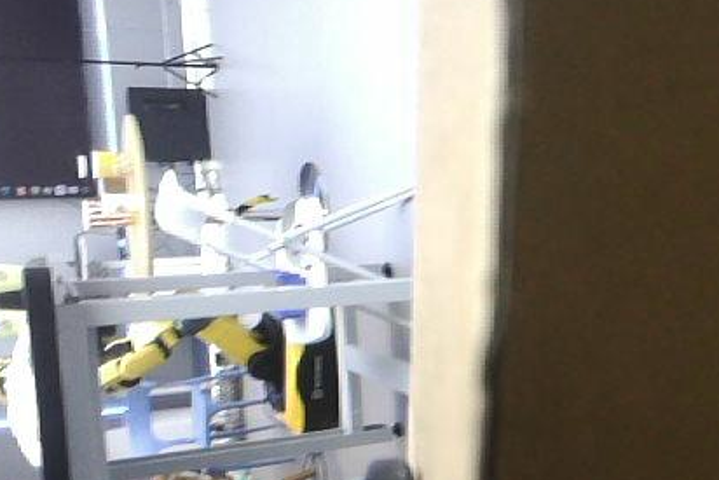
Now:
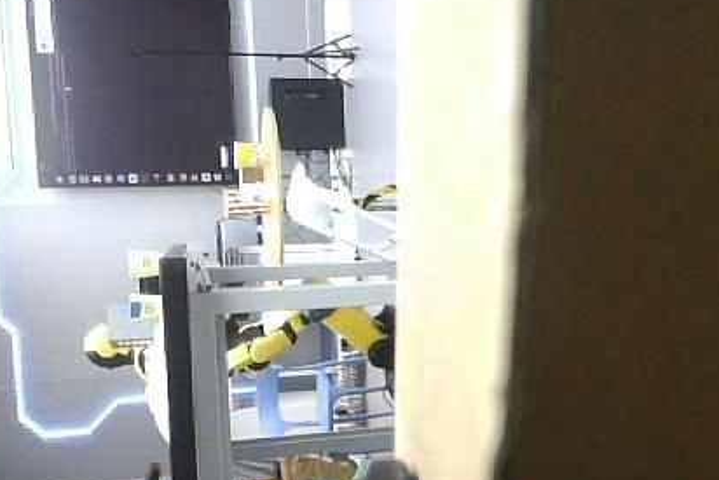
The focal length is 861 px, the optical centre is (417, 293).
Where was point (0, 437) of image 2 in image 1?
out of view
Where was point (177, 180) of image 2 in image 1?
[28, 193]
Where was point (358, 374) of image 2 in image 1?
[235, 388]
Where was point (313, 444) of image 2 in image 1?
[191, 461]
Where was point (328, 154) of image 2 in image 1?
[193, 165]
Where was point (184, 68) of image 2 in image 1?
[32, 75]
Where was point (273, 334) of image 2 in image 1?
[144, 349]
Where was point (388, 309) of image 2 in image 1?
[266, 320]
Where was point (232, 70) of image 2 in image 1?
[86, 78]
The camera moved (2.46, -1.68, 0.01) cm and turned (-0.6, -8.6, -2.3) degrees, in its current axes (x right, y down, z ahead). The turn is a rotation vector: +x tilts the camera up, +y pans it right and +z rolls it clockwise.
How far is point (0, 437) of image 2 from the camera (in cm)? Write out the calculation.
In image 1: out of view, so can't triangulate
Depth by eye ~ 524.3 cm
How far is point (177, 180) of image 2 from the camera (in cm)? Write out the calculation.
In image 1: (28, 193)
Lens distortion: small
With the camera's turn undone = (28, 193) rotated by (0.6, 8.6, 2.3) degrees = (179, 177)
Disparity in y = 177 - 180 = -3 px, too small to triangulate
Depth by eye ~ 502.2 cm
